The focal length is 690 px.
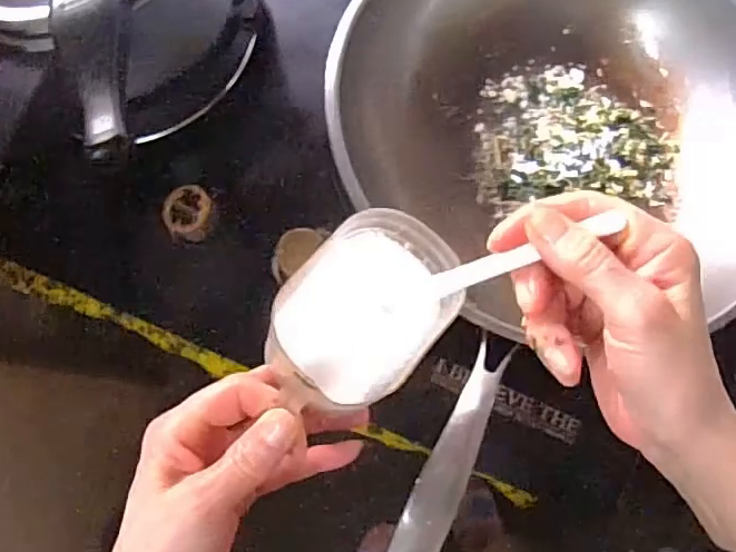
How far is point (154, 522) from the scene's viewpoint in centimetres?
26.5

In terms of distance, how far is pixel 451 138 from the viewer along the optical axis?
530 mm

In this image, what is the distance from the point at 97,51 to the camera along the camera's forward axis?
402 millimetres

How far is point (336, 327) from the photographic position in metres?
0.321
